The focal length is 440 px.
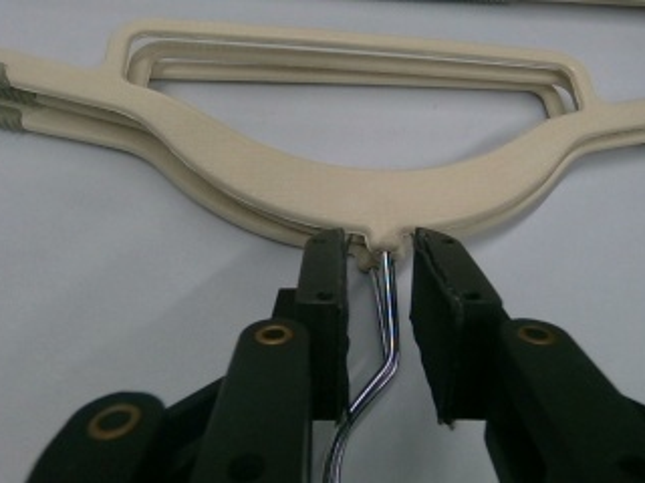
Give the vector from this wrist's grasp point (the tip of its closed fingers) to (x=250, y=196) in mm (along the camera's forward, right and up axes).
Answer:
(4, -32, 20)

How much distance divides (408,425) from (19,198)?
122 mm

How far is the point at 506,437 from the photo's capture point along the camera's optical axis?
0.067 metres

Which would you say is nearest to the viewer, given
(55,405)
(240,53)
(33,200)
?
(55,405)

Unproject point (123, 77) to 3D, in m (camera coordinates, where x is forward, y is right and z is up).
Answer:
(0.134, -0.060, 0.050)

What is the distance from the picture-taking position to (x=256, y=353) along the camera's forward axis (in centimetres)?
6.4

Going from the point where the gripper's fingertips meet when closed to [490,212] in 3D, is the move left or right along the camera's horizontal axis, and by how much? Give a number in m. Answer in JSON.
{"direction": "right", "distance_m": 0.029}

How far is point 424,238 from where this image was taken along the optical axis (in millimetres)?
95

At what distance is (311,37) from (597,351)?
12.9 cm

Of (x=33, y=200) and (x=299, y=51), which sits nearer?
(x=33, y=200)

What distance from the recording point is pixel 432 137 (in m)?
0.147

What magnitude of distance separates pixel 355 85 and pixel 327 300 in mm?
104

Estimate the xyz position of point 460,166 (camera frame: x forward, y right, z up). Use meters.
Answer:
(0.111, 0.036, 0.019)

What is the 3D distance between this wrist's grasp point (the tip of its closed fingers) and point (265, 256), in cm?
3.1

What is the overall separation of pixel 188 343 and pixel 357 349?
0.043 m

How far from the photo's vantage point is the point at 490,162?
11.4cm

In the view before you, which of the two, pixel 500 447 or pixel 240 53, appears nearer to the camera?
pixel 500 447

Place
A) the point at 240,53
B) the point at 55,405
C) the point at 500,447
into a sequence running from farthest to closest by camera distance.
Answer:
1. the point at 240,53
2. the point at 55,405
3. the point at 500,447

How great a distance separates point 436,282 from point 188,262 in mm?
70

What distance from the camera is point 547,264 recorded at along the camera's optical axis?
13.0 centimetres

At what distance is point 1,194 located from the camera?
4.87 inches

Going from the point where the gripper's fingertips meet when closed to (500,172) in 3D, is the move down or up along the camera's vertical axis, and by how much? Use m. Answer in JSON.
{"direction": "up", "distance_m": 0.026}

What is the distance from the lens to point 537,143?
0.423ft

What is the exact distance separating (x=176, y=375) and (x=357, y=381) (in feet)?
0.147

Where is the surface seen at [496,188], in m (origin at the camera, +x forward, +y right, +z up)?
(0.110, 0.044, 0.014)

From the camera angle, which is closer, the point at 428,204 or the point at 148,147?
the point at 428,204

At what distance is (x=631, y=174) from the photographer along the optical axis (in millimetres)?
149
